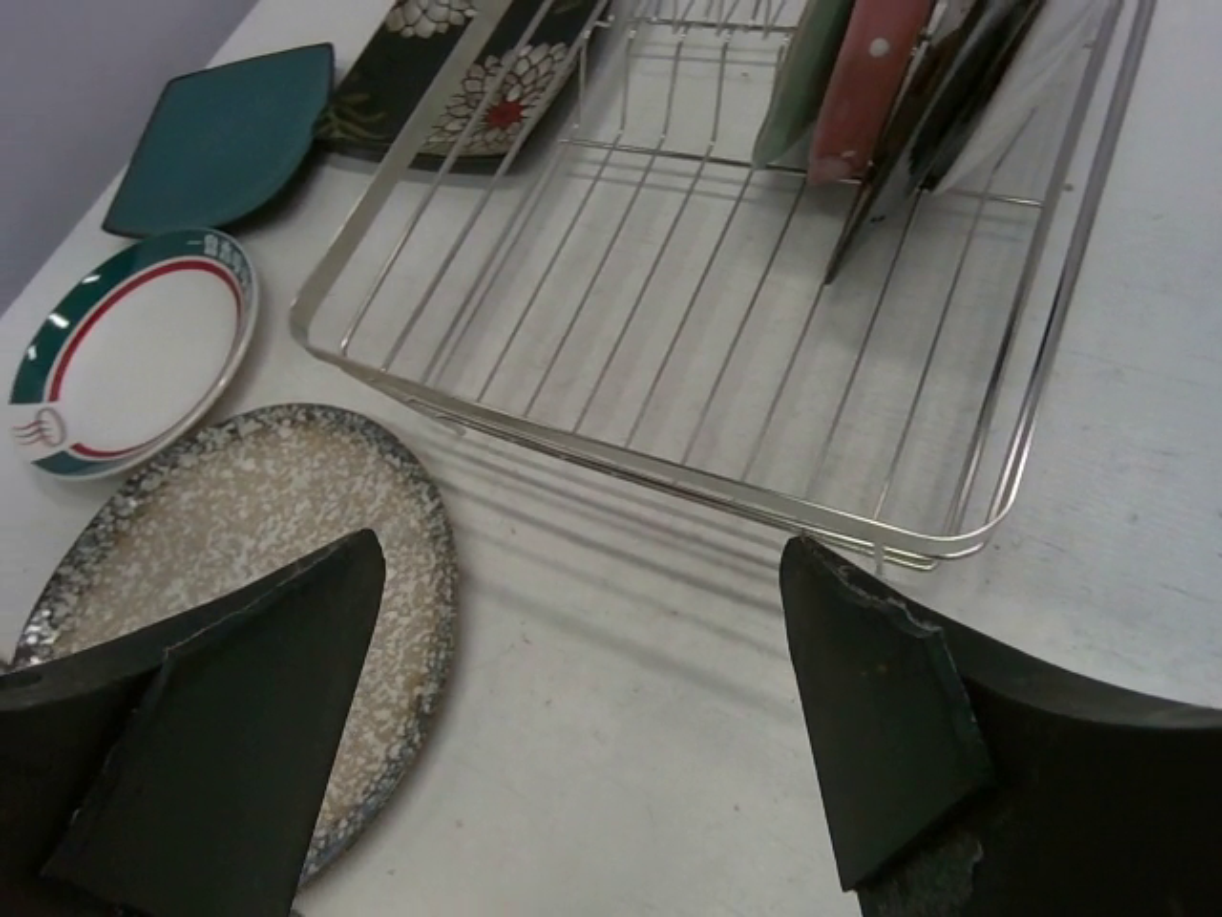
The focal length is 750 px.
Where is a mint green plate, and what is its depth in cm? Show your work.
Location: (812, 52)
Edge pixels: (777, 74), (826, 91)
Size in pixels = sqrt((826 - 777)^2 + (91 - 74)^2) = 52 px
True size ≈ 2.2 cm
Distance = focal length * true size / size in pixels = 750 * 2.2 / 52 = 31.7 cm
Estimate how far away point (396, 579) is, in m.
0.39
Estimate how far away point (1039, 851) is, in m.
0.06
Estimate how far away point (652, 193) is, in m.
0.46
